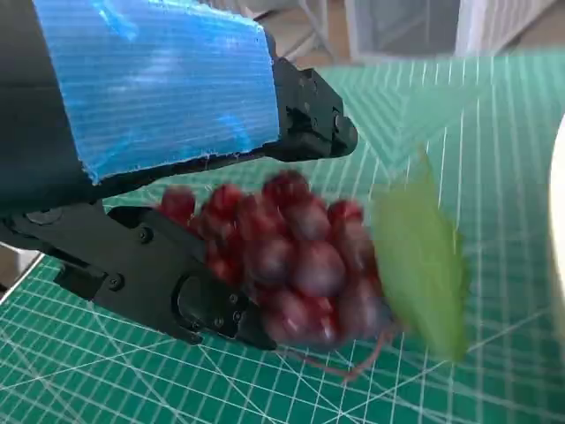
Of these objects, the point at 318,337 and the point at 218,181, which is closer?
the point at 318,337

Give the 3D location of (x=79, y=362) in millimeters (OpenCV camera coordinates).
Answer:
(-106, 78, 180)

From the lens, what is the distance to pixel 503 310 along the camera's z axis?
0.146 m

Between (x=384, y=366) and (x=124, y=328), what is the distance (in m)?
0.136

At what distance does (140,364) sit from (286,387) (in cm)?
7.6

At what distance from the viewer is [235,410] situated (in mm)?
144

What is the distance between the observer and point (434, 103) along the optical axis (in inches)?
10.33

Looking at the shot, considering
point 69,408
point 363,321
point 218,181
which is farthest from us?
point 218,181

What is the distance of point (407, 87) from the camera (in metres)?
0.289

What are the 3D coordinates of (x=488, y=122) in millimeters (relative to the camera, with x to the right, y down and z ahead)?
(140, -62, 233)

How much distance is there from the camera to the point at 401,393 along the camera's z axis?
13.3 cm

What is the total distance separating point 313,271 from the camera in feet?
0.389

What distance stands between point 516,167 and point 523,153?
0.047ft

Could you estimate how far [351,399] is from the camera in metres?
0.136

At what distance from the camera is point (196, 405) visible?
0.491 ft

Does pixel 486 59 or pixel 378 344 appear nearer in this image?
pixel 378 344

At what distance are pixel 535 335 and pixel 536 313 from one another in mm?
10
